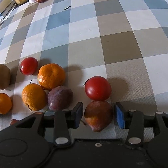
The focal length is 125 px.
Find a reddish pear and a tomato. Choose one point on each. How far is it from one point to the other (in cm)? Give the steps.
Reddish pear: at (98, 115), depth ≈ 13.6 cm
Tomato: at (98, 88), depth ≈ 15.4 cm
Difference across the image ≈ 3.0 cm
Depth difference = 15.4 − 13.6 = 1.8 cm
Straight-line distance = √(difference across the image² + depth difference²) = √(3.0² + 1.8²) = 3.5 cm
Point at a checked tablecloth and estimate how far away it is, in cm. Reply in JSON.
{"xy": [112, 35], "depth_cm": 22.3}
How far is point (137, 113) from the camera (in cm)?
8.9
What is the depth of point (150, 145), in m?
0.049
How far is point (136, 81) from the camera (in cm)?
17.9
